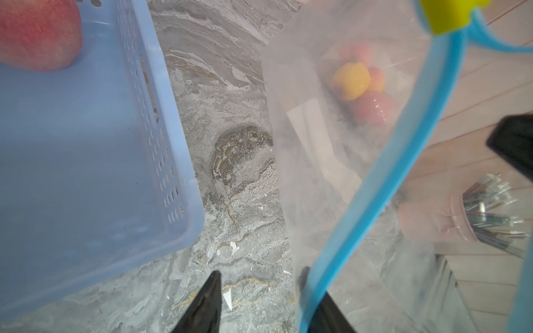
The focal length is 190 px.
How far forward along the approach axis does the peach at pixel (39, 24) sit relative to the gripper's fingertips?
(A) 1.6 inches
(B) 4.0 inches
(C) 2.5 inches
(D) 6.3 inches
(B)
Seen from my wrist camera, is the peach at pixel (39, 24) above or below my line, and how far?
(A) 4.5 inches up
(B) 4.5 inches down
(A)
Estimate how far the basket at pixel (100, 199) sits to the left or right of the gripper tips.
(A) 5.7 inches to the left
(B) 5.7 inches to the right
(A)
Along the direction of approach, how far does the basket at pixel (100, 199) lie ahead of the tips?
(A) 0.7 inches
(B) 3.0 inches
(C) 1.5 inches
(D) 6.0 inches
(B)
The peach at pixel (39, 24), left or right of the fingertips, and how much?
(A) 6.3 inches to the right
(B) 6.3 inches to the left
(B)
